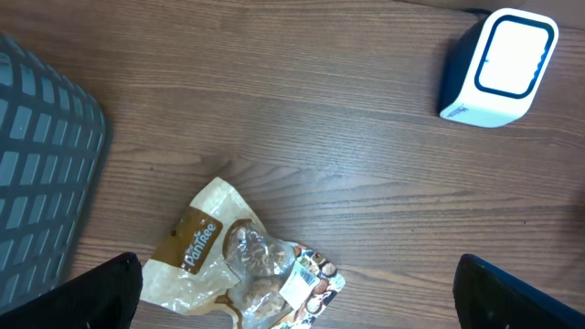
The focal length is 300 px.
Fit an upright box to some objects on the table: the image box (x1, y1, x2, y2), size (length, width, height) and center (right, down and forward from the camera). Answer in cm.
1. white and blue device: [440, 8, 558, 128], [11.6, 8.8, 8.8], [24.7, -11.2, 37.1] cm

